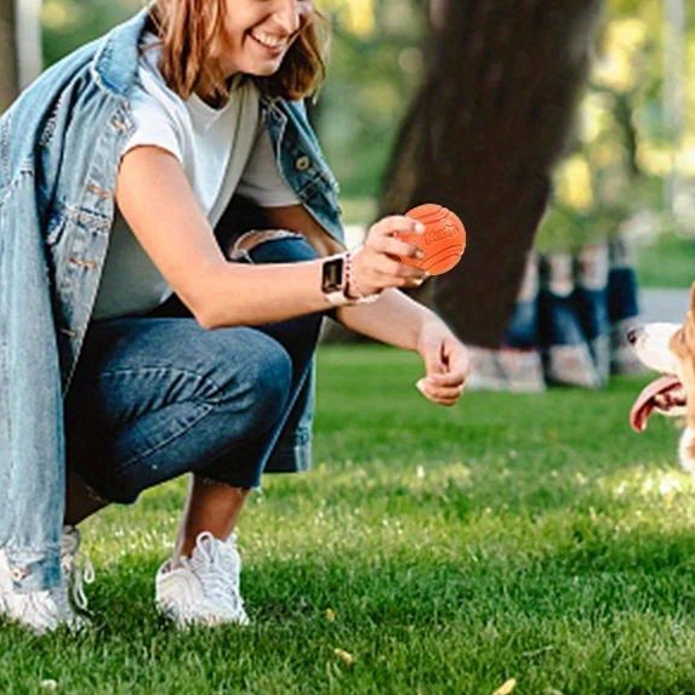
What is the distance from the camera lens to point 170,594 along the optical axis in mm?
5054

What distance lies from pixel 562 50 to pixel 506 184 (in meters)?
0.86

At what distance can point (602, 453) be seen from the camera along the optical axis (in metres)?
8.31

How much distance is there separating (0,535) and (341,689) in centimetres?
93

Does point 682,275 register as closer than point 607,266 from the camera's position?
No

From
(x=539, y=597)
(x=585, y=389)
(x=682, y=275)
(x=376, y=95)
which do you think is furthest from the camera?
(x=376, y=95)

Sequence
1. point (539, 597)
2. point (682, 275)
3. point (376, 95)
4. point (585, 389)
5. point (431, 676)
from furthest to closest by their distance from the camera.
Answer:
point (376, 95), point (682, 275), point (585, 389), point (539, 597), point (431, 676)

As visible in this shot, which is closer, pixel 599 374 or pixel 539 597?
pixel 539 597

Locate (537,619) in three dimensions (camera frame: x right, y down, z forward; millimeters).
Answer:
(439, 625, 5052)

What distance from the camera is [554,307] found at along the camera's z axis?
12053mm

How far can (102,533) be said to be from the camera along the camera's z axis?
6.35 meters

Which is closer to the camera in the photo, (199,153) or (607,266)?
(199,153)

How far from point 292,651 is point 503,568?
1211mm

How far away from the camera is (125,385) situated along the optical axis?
4.87 metres

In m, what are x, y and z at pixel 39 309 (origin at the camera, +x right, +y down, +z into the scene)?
(-0.65, -0.08, 4.67)

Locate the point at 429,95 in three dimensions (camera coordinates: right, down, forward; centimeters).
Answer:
(49, -151, 1307)

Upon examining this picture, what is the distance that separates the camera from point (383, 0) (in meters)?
41.3

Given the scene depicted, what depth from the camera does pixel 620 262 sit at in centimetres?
1236

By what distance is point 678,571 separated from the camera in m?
5.75

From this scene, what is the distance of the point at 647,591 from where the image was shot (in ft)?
17.9

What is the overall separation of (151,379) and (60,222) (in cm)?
40

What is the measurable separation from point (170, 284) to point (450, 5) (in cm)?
855

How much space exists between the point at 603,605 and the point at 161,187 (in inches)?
60.2
